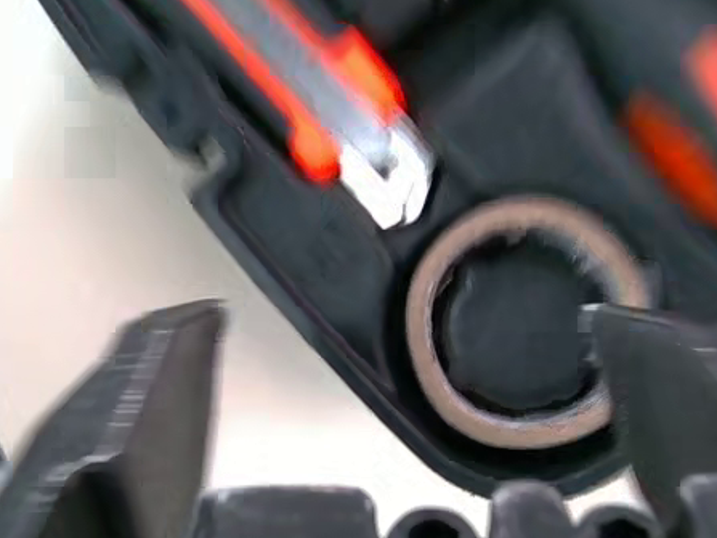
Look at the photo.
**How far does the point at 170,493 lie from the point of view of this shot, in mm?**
74 mm.

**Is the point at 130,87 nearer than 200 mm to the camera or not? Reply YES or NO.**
YES.

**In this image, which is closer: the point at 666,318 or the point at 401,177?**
The point at 666,318.

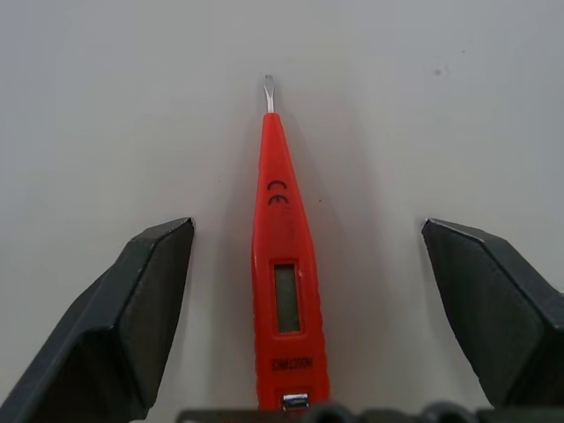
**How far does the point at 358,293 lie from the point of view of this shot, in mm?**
96 mm.

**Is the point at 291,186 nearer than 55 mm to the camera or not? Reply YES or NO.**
NO.

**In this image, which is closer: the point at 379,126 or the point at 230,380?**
The point at 230,380.

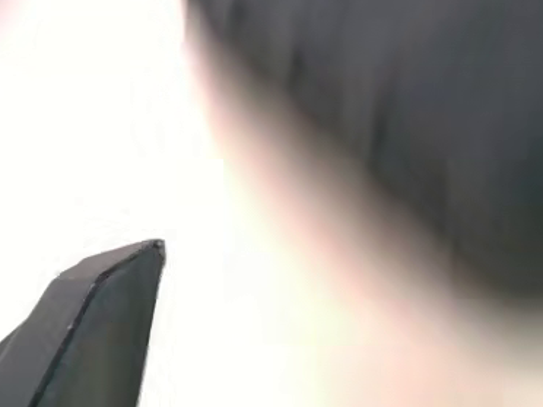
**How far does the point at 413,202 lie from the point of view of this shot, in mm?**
181 mm.

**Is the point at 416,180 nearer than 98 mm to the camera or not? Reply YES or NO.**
NO.

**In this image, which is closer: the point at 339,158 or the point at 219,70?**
The point at 339,158.

